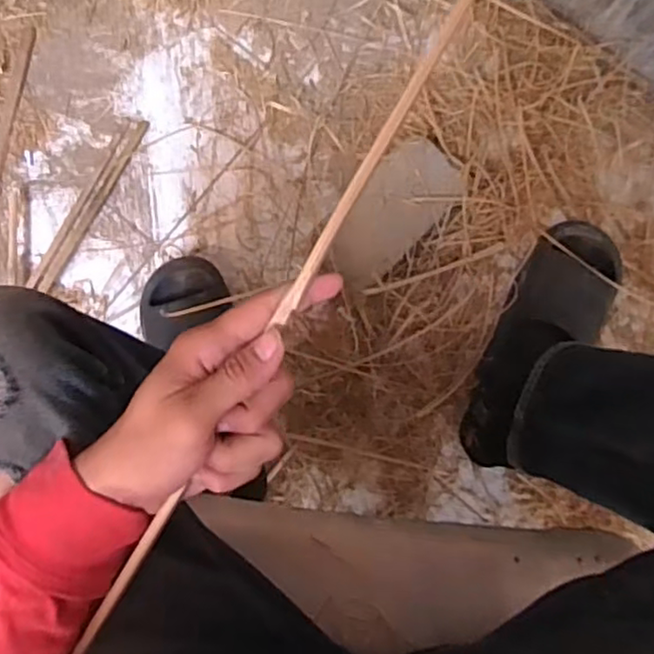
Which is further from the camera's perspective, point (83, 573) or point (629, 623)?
point (629, 623)

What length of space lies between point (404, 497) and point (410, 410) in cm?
11.1

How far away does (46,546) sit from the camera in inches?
13.74

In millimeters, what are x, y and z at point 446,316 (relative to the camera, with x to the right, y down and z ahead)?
(154, -19, 865)

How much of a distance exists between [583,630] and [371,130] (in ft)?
2.077

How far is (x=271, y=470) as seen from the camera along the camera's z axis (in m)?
0.862

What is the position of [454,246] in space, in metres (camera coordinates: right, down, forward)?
(0.163, -0.109, 0.845)

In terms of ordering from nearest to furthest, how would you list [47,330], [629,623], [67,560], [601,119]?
[67,560]
[47,330]
[629,623]
[601,119]

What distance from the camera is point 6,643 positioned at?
1.156 feet

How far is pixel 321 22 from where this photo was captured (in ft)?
2.922

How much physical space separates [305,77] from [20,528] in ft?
2.375

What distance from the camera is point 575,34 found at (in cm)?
88.1

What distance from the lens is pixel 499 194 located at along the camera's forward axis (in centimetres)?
85.4

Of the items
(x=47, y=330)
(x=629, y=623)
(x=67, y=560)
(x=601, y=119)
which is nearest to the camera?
(x=67, y=560)

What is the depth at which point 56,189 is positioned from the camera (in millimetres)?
876

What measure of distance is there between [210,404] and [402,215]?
21.71 inches

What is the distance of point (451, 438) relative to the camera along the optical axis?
0.872 meters

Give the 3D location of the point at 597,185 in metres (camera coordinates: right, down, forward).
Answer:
(0.361, -0.195, 0.882)

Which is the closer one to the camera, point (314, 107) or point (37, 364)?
point (37, 364)

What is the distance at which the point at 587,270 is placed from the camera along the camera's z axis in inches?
31.76

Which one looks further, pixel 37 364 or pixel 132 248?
pixel 132 248

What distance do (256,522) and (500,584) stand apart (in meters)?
0.228

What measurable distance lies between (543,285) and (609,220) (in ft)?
0.491
